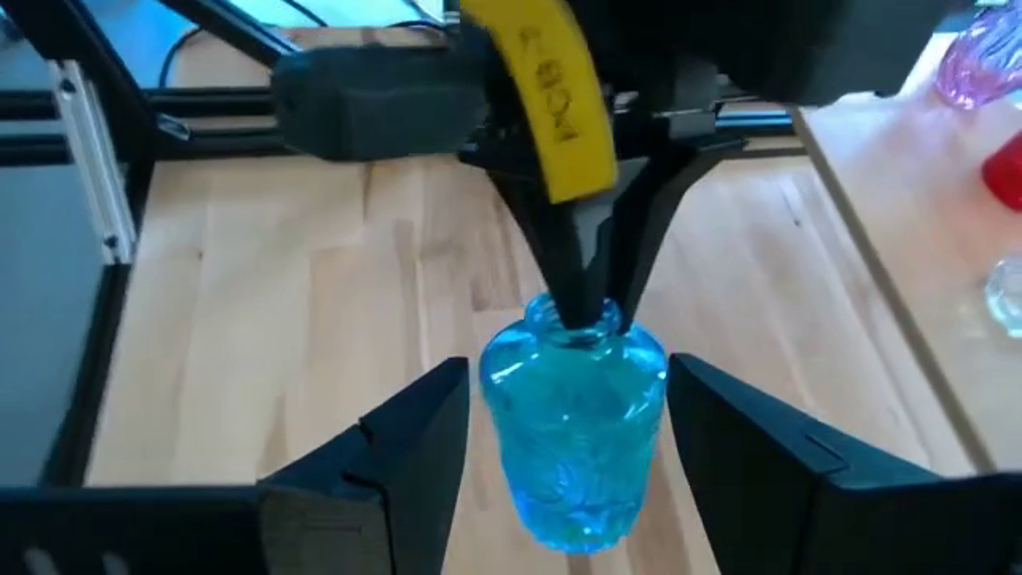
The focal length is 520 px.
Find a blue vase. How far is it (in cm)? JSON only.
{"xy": [572, 380], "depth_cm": 17.2}
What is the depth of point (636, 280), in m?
0.181
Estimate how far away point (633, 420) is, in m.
0.169
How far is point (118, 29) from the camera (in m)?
0.545
